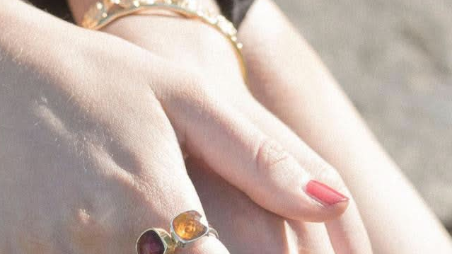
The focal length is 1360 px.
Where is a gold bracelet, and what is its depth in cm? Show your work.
Location: (158, 5)
Edge pixels: (96, 2), (236, 30)
Size in pixels = √((236 − 96)² + (30 − 2)²) = 143 px
Actual size ≈ 5.2 cm
Distance from the camera = focal length × actual size ÷ size in pixels = 1360 × 5.2 ÷ 143 = 49.5 cm
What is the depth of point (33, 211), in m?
0.418
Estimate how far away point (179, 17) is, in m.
0.488
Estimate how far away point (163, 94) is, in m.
0.429
